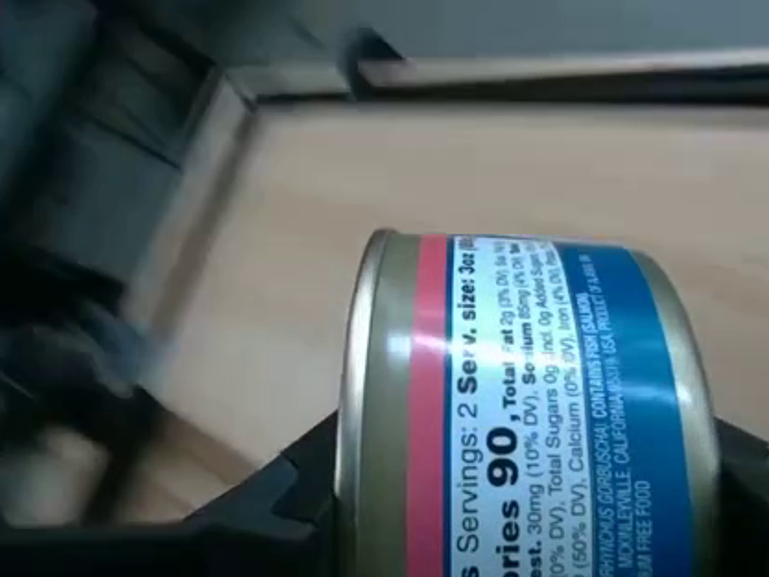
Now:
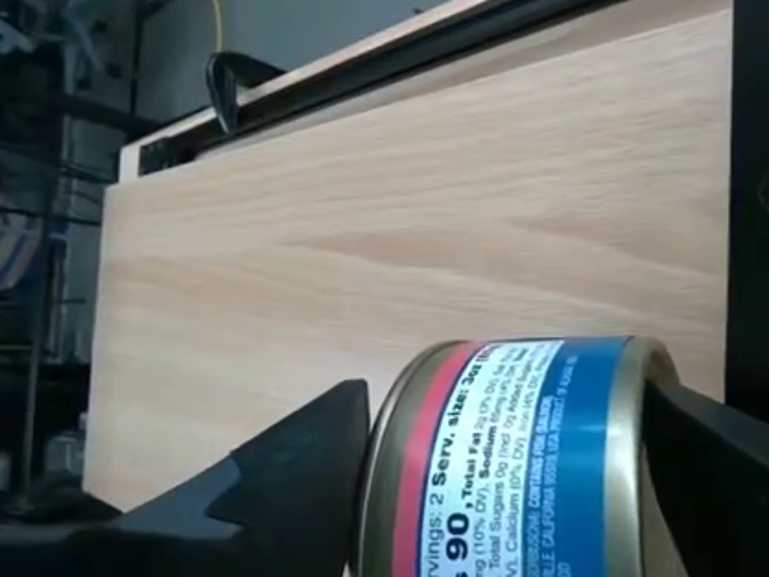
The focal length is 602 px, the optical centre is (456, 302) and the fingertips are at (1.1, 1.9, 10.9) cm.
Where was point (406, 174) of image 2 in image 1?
[617, 186]
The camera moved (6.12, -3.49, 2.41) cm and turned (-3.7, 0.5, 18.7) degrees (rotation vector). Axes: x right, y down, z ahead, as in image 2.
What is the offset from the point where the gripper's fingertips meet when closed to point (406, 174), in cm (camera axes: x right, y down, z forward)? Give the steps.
Match in image 1: (617, 186)
Lens distortion: small
Without the rotation = (617, 186) rotated by (3.7, -0.5, -18.7) degrees = (562, 100)
Disparity in x = 562 − 406 = 156 px
Pixels from centre = 562 − 456 = 106 px
Depth = (focal length × move right − pixels from centre × move ahead) ÷ disparity = (602 × 6.12 − 106 × 2.41) ÷ 156 = (3684.24 − 255.46) ÷ 156 = 3428.78 ÷ 156 = 22.0 cm
Right of the camera = (x − centre x) × depth ÷ focal length = (406 − 456) × 22.0 ÷ 602 = -1.8 cm
Down from the camera = (y − centre y) × depth ÷ focal length = (174 − 302) × 22.0 ÷ 602 = -4.7 cm
From the fingertips = (right, down, depth) − fingertips = (-1.8, -4.7, 22.0) − (1.1, 1.9, 10.9) = (-2.9, -6.6, 11.1) cm
Between the fingers? no
